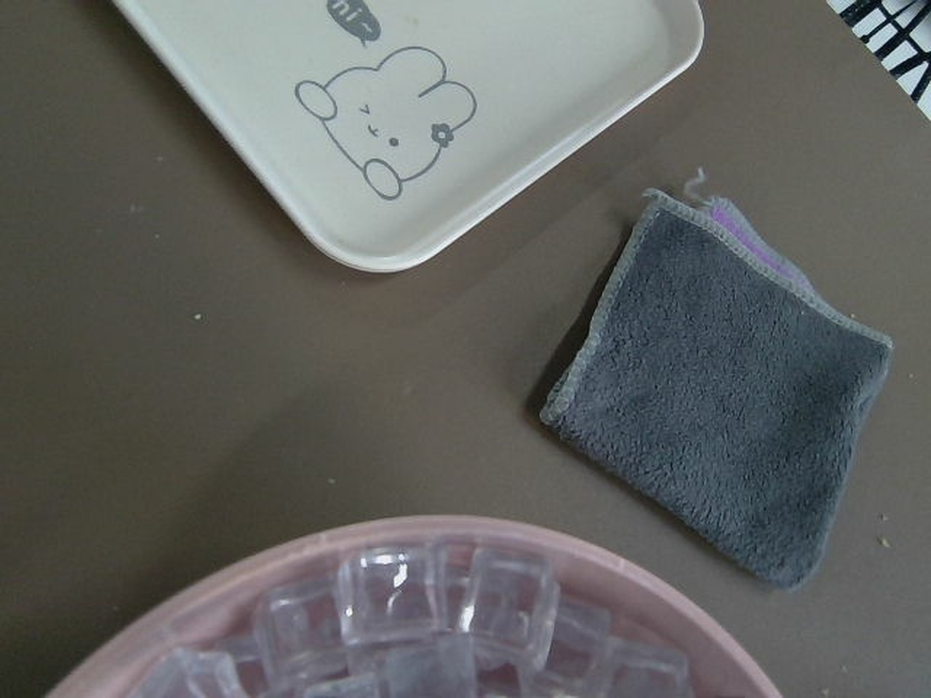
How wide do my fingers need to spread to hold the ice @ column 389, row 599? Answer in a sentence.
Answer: Measured across, the ice @ column 389, row 599 comes to 2.4 centimeters.
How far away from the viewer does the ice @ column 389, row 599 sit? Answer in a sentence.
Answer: The range from the camera to the ice @ column 389, row 599 is 17.1 centimeters.
